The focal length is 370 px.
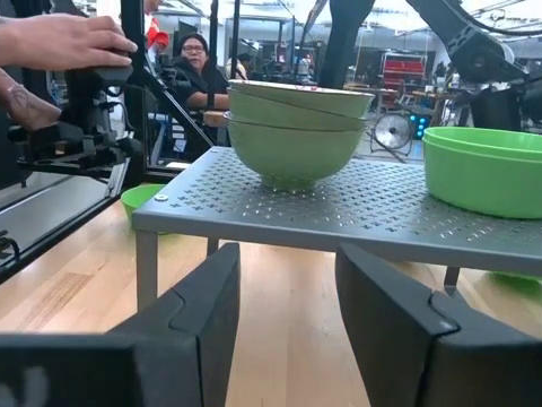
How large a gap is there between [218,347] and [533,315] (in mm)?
504

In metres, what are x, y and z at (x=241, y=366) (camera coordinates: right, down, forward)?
(-0.028, 0.150, 0.335)

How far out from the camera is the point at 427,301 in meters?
0.070

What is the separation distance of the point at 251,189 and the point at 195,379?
24.8 cm

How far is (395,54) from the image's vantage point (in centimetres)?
317.9

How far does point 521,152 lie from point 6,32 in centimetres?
47.3

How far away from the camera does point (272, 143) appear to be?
283 millimetres

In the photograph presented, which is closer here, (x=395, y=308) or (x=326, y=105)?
(x=395, y=308)

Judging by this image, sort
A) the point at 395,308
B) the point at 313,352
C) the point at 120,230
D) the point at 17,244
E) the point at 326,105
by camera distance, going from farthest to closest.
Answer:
1. the point at 120,230
2. the point at 17,244
3. the point at 313,352
4. the point at 326,105
5. the point at 395,308

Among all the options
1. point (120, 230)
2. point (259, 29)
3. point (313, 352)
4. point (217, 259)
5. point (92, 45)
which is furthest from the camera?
point (259, 29)

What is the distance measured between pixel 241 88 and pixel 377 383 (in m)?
0.243

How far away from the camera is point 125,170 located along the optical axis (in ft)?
2.559

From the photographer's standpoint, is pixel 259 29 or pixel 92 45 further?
pixel 259 29

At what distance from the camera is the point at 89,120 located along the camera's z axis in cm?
54.8

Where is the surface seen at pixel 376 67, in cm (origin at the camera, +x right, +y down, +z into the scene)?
(90.7, -117.7, 322.5)

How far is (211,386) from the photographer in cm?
7.1

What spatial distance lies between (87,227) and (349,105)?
1.606 ft

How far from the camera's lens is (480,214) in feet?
0.959

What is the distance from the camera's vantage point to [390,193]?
0.325 meters

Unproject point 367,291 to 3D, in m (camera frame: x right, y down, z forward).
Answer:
(0.021, 0.019, 0.082)

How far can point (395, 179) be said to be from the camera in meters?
0.379
